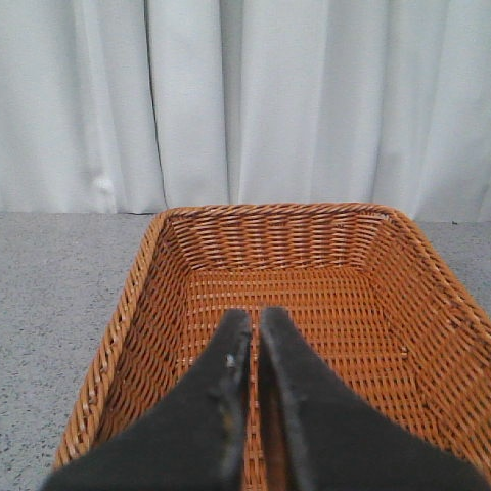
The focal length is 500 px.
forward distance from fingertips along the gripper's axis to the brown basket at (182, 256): 34.3 cm
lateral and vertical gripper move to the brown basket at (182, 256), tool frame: Left by 6.2 cm and down by 12.4 cm
